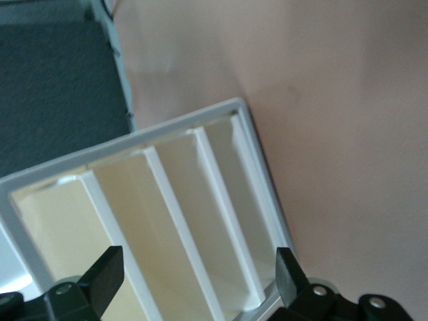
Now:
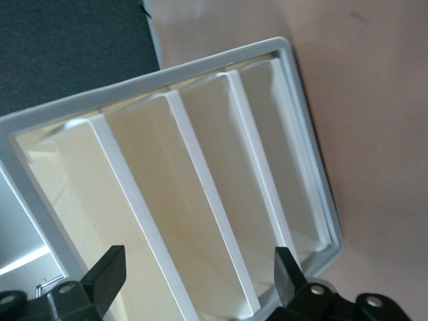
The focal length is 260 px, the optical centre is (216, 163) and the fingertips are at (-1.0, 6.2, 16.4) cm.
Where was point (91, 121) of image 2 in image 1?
[83, 177]
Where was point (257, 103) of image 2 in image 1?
[220, 152]
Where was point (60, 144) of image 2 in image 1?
[52, 197]
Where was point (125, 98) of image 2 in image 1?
[110, 155]
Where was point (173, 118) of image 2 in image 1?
[150, 170]
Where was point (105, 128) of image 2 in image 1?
[94, 182]
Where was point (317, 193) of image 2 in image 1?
[274, 224]
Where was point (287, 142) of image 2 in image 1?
[247, 182]
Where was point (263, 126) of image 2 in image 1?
[226, 171]
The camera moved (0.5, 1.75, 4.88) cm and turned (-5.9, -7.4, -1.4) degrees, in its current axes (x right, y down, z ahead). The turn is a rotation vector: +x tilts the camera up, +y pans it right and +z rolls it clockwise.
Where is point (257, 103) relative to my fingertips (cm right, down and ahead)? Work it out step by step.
Same point in image 1: (220, 152)
Lens distortion: small
With the camera's turn undone = (220, 152) rotated by (5.9, 7.4, 1.4) degrees = (255, 125)
Disparity in y = 125 - 103 = 22 px
Pixels from centre = 125 - 163 = -38 px
Depth = (focal length * move down - pixels from centre * move ahead) / disparity = (260 * 1.75 - (-38) * 4.88) / 22 = (455 - (-185.44)) / 22 = 640.44 / 22 = 29.1 cm
Right of the camera = (x - centre x) * depth / focal length = (257 - 216) * 29.1 / 260 = 4.6 cm
Down from the camera = (y - centre y) * depth / focal length = (103 - 163) * 29.1 / 260 = -6.7 cm
From the fingertips = (right, down, depth) - fingertips = (4.6, -6.7, 29.1) - (-1.0, 6.2, 16.4) = (5.6, -12.9, 12.7) cm
Is that point where the fingertips would close? no
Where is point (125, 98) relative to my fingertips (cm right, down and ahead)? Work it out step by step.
Same point in image 1: (110, 155)
Lens distortion: small
With the camera's turn undone = (110, 155) rotated by (5.9, 7.4, 1.4) degrees = (147, 127)
Disparity in y = 127 - 98 = 29 px
Pixels from centre = 127 - 163 = -36 px
Depth = (focal length * move down - pixels from centre * move ahead) / disparity = (260 * 1.75 - (-36) * 4.88) / 29 = (455 - (-175.68)) / 29 = 630.68 / 29 = 21.7 cm
Right of the camera = (x - centre x) * depth / focal length = (125 - 216) * 21.7 / 260 = -7.6 cm
Down from the camera = (y - centre y) * depth / focal length = (98 - 163) * 21.7 / 260 = -5.4 cm
From the fingertips = (right, down, depth) - fingertips = (-7.6, -5.4, 21.7) - (-1.0, 6.2, 16.4) = (-6.6, -11.6, 5.3) cm
Is that point where the fingertips would close? no
